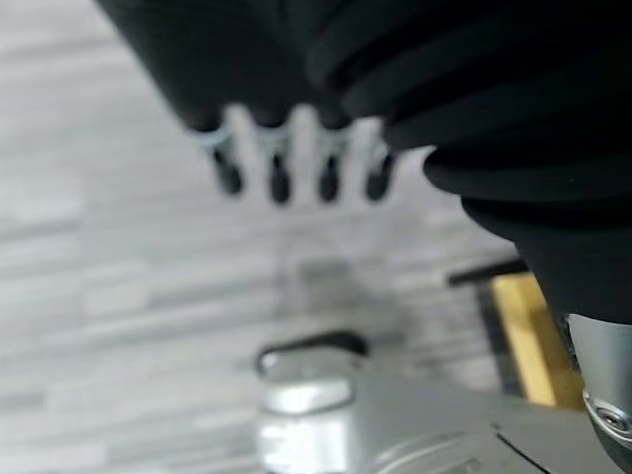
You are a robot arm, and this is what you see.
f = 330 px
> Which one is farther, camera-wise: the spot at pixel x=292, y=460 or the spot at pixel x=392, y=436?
the spot at pixel x=292, y=460
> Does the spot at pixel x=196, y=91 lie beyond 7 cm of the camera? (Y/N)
Y
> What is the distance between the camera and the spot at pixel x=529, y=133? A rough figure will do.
around 8 cm
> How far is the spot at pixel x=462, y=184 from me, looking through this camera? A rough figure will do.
around 10 cm
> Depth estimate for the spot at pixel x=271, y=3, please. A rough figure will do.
around 7 cm
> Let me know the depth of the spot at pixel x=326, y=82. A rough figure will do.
around 8 cm
